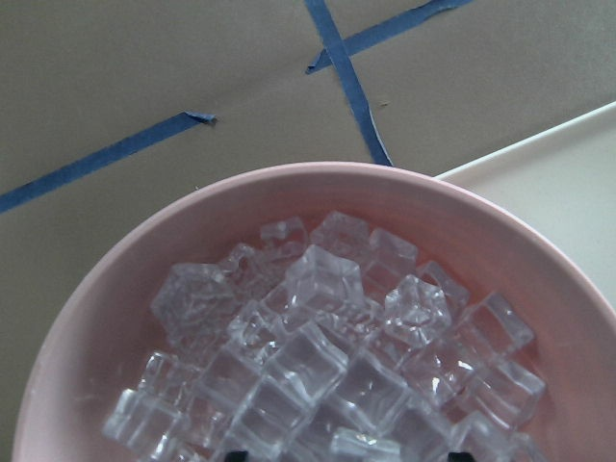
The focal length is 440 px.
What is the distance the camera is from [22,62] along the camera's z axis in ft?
0.85

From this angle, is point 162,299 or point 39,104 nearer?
point 162,299

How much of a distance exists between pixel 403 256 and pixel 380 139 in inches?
3.21

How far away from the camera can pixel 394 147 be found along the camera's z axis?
0.24m

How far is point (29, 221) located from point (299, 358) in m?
0.18

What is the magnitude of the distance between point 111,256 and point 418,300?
0.11 meters

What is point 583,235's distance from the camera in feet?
0.72

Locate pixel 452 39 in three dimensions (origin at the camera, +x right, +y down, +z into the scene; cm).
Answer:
(7.6, -10.1, 23.7)

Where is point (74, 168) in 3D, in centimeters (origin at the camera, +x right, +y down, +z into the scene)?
(-13.3, -3.4, 25.3)

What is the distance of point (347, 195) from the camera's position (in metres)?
0.16

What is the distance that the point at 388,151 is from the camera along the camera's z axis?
0.24 metres

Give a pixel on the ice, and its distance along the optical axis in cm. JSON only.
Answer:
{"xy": [319, 279], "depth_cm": 17.5}

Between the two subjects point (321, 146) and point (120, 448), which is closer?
point (120, 448)

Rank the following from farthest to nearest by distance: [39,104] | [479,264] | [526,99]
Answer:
[39,104] > [526,99] > [479,264]

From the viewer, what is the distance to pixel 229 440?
17.5 cm

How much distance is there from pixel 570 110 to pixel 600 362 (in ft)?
0.46

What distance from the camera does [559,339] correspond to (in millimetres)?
162

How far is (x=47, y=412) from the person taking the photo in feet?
0.50
